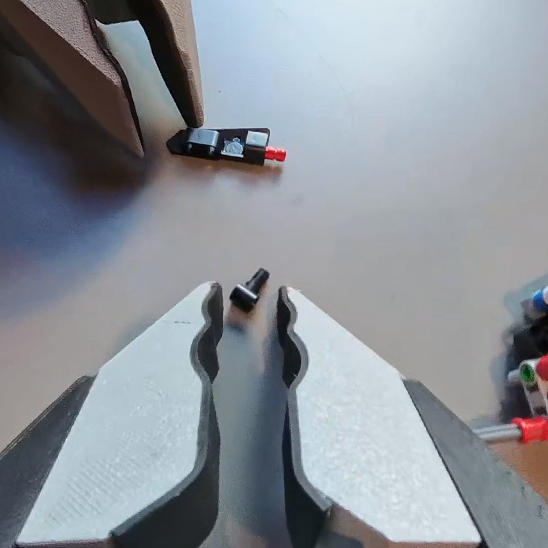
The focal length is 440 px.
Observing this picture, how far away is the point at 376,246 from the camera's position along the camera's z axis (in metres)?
0.167

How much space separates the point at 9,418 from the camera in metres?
0.136

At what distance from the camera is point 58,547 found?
0.185 feet

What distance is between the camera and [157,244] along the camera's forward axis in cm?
16.2

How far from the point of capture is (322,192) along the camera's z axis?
6.87 inches

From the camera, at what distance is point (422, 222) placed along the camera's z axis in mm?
172

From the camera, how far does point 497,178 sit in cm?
18.1

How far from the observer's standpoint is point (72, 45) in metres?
0.139

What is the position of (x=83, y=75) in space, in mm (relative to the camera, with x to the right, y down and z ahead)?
(-59, -59, 144)

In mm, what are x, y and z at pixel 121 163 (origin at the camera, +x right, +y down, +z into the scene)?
(-59, -40, 174)

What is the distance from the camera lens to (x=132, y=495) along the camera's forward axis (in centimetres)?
6.4
